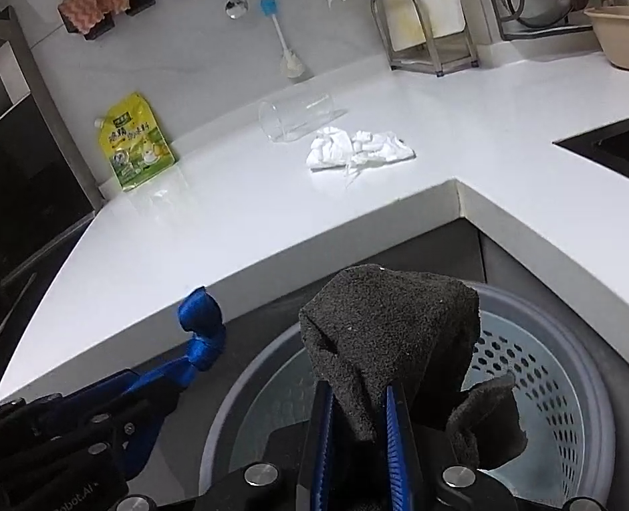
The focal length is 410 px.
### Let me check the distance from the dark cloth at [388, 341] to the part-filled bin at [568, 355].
15.6 cm

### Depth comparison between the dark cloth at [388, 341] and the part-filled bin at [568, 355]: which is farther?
the part-filled bin

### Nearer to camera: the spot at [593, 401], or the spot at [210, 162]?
the spot at [593, 401]

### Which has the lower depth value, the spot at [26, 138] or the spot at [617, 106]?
the spot at [617, 106]

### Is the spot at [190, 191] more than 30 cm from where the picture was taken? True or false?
true

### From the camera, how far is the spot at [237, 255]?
32.0 cm

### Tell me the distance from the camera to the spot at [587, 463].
15.4 cm

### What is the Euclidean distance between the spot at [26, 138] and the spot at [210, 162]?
41.5 cm

